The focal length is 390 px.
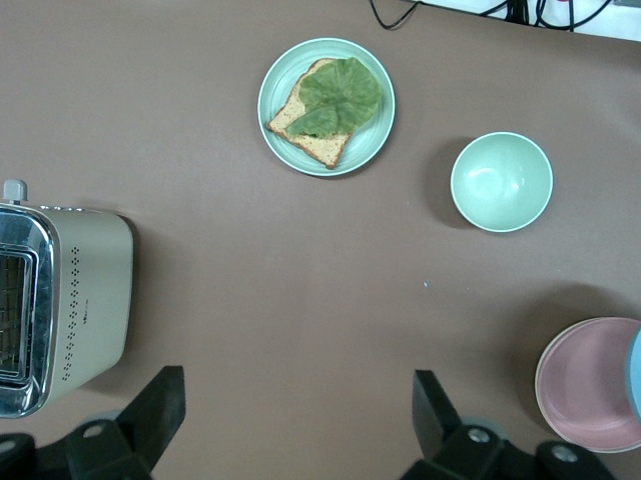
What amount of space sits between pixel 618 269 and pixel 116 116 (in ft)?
2.604

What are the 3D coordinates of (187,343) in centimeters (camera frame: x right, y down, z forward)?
(-21.5, 15.7, 61.3)

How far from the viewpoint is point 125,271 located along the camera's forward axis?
0.579 m

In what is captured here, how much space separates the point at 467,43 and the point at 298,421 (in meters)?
0.626

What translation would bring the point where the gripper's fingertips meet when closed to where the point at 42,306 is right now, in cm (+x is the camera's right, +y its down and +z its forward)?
(-31.2, 0.9, 27.7)

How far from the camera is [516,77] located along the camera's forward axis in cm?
56.2

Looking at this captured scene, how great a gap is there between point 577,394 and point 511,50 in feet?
1.677

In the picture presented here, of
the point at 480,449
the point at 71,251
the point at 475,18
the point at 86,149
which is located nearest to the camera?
the point at 480,449

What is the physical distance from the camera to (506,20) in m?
0.564

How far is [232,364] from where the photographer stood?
609 mm

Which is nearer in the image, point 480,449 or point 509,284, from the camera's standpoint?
point 480,449

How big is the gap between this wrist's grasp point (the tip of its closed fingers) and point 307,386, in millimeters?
466

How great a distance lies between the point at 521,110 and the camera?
1.849ft

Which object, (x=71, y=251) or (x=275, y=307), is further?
(x=275, y=307)

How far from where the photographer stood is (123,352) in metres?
0.621

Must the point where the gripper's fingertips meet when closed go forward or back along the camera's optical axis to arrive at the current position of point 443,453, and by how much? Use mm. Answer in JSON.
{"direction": "back", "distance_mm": 63}

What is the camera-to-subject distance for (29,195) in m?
0.619

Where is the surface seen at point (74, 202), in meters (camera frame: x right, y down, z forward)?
(-0.398, -0.067, 0.615)

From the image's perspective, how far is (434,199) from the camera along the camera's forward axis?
1.896ft

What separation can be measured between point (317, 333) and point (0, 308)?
0.405 metres

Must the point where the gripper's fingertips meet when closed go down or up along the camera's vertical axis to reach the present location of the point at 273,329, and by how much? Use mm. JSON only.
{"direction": "down", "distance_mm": 70}

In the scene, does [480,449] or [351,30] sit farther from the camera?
[351,30]

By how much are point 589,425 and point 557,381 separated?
82 mm

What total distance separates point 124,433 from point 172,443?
0.602m

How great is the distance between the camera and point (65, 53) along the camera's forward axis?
60.5 centimetres

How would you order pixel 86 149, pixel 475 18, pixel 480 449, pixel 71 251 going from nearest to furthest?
pixel 480 449
pixel 71 251
pixel 475 18
pixel 86 149

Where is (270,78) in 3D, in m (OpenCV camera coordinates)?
(-0.078, -0.245, 0.570)
